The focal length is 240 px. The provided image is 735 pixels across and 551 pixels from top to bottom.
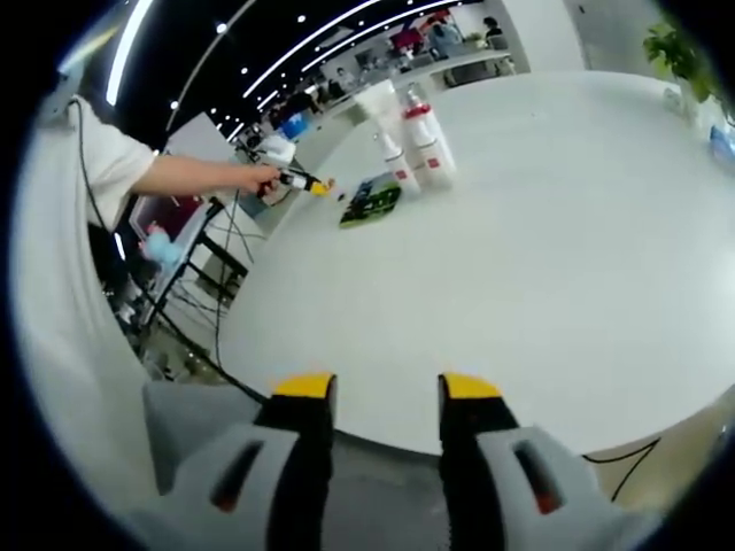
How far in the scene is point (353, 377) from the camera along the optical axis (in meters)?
0.230

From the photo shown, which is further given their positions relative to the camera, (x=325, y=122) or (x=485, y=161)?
(x=325, y=122)

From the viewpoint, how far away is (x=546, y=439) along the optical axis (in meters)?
0.048

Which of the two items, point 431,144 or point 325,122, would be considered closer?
point 431,144

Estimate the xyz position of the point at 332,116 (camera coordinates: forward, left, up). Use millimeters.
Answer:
(2347, 596, 1763)

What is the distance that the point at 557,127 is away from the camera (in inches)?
12.41

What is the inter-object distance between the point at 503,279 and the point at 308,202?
549mm

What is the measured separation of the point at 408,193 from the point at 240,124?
17.905 ft

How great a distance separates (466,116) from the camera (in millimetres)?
511

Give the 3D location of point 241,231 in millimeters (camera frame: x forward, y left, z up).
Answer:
(1857, 1262, 332)

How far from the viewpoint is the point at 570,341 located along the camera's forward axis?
0.146m

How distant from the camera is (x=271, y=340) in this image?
33.2 cm

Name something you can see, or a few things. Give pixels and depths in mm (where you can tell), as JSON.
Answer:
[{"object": "green packet", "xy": [370, 201], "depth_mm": 429}, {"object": "stand", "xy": [218, 276]}]

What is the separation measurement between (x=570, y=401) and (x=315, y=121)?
3661mm

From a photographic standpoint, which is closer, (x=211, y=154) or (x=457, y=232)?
(x=457, y=232)

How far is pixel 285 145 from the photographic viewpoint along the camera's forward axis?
477 millimetres

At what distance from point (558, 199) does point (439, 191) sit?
182 mm

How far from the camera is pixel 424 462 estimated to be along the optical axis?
0.145 meters
